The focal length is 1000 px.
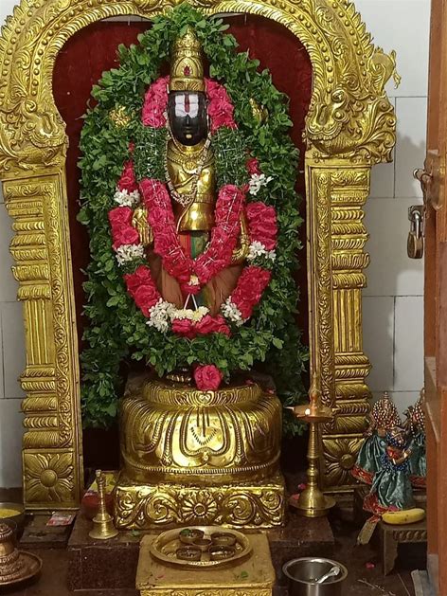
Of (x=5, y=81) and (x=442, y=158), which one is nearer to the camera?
(x=442, y=158)

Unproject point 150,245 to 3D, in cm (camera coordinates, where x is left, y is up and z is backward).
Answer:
(34, 24, -461)

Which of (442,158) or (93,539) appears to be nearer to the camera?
(442,158)

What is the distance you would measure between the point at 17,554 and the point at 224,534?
88 centimetres

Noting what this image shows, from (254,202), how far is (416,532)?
5.35 feet

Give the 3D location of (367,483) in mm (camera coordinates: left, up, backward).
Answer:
(-639, -821, -4422)

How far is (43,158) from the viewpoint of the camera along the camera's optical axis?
4598 mm

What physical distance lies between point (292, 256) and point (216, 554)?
1531mm

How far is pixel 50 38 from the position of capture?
461 centimetres

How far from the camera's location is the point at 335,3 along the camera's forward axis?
15.1 ft

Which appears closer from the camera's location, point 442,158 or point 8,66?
point 442,158

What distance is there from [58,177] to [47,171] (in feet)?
0.18

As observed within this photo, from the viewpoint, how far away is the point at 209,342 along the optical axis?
454 centimetres

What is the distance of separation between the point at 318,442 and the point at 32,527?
54.6 inches

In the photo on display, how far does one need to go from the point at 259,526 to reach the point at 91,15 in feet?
8.00

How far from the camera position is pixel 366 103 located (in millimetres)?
4645

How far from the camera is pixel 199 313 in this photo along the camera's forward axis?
178 inches

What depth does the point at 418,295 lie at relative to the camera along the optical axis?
17.4 ft

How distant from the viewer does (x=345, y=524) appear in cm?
470

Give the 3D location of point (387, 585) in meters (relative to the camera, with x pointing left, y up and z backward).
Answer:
(-0.68, -1.18, -4.12)

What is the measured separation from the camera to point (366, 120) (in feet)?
15.2
